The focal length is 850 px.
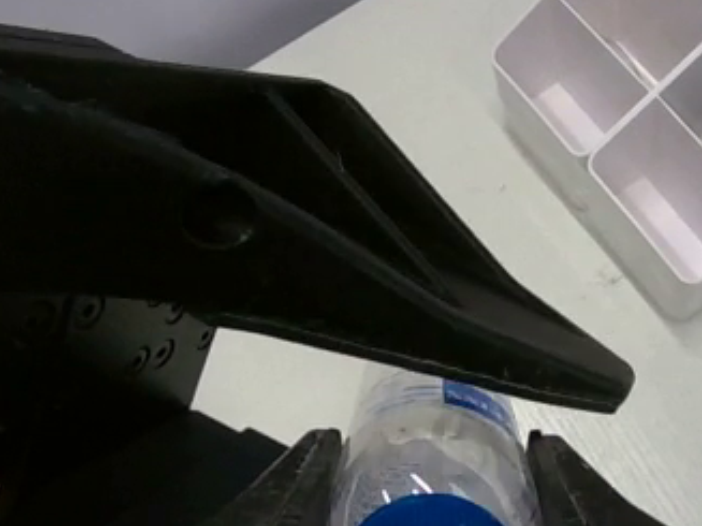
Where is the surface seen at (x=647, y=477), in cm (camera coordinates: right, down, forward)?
(16.7, 12.1, 45.5)

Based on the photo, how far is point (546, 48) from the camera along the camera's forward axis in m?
0.53

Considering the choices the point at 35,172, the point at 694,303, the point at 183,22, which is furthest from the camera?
the point at 183,22

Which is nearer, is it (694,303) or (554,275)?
(694,303)

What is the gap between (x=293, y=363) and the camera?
21.24 inches

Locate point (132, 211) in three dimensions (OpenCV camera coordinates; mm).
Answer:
(-25, -6, 101)

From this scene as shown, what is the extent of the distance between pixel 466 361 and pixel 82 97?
0.209ft

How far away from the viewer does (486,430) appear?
0.13 metres

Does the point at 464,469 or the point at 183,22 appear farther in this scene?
the point at 183,22

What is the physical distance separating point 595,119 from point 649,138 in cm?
7.3

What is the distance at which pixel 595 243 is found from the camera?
51.9cm

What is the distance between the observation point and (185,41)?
641mm

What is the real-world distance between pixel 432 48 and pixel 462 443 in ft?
1.71

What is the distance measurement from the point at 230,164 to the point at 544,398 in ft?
0.21

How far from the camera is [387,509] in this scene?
0.11m

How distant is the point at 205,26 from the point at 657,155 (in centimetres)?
34.0

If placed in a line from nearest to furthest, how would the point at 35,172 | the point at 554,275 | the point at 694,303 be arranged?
1. the point at 35,172
2. the point at 694,303
3. the point at 554,275

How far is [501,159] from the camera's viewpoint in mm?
559

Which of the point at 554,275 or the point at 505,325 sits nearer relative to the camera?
the point at 505,325

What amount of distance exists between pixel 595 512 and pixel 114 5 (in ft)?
1.85

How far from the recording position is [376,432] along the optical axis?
0.13 m

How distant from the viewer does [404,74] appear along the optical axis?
60.5cm

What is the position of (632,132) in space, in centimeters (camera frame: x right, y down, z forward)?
(15.5, -7.2, 46.0)
